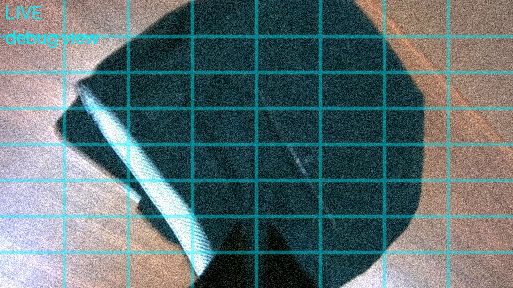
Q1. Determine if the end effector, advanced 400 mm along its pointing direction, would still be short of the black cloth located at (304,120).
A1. no

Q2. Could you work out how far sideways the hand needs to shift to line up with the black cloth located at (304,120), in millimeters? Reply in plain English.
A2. Roughly 54 mm to the right for the black cloth located at (304,120).

